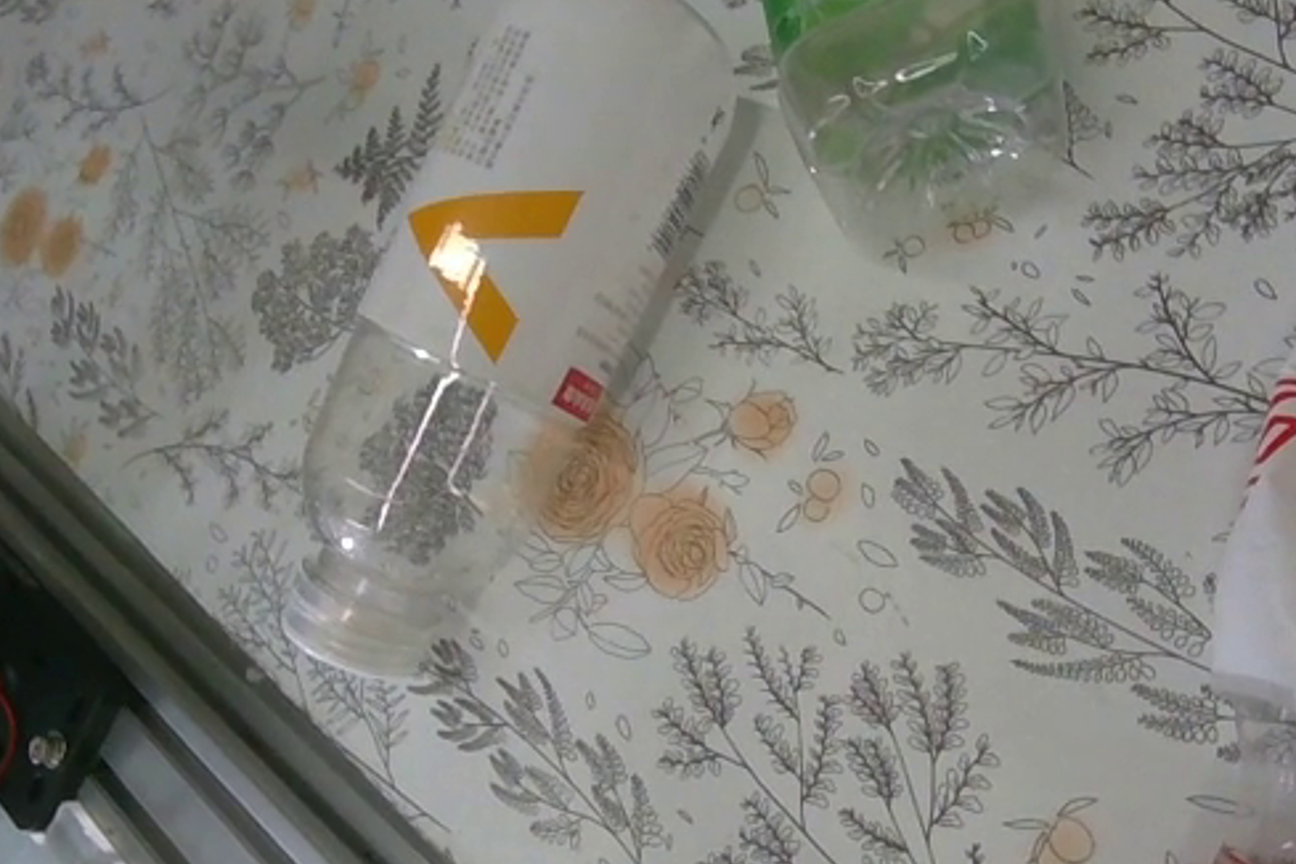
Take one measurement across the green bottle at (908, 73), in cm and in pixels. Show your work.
Physical size ≈ 5.7 cm
Edge pixels: (779, 97), (1053, 48)
Size in pixels = √((1053 − 779)² + (97 − 48)²) = 278 px
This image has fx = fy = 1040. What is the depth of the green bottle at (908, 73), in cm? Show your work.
Distance = focal length × physical size / size in pixels = 1040 × 5.7 / 278 = 21.3 cm
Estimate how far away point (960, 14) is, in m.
0.21
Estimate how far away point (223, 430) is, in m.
0.38
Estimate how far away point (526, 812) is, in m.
0.29
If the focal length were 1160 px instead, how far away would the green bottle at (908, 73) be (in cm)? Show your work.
Distance = focal length × physical size / size in pixels = 1160 × 5.7 / 278 = 23.8 cm
